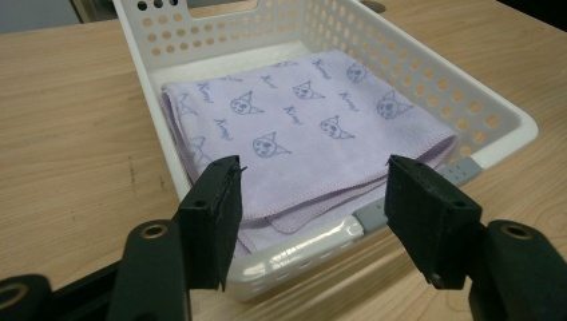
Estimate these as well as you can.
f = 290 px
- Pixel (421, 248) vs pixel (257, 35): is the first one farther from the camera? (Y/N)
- N
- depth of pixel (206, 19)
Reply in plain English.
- 12.3 inches, roughly.
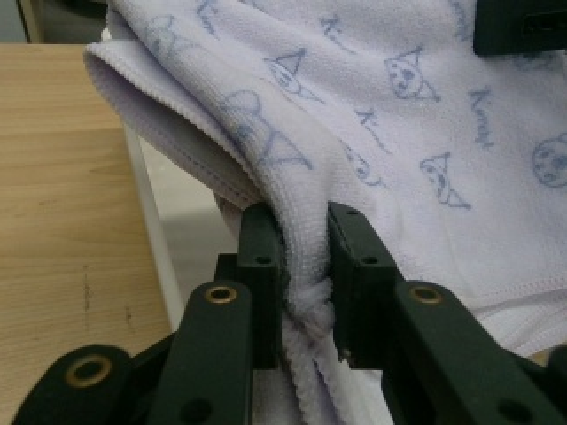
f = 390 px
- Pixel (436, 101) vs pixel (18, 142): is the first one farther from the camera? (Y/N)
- N
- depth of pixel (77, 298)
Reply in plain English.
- 8.1 inches, roughly.
